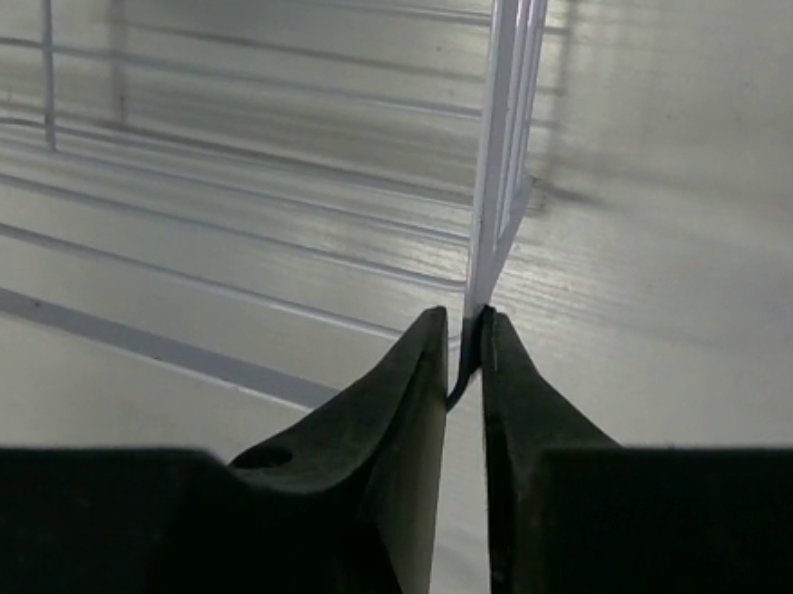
* **gripper advance to level with the dish rack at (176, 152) (mm):** 133
* **the dish rack left/right of gripper:** left
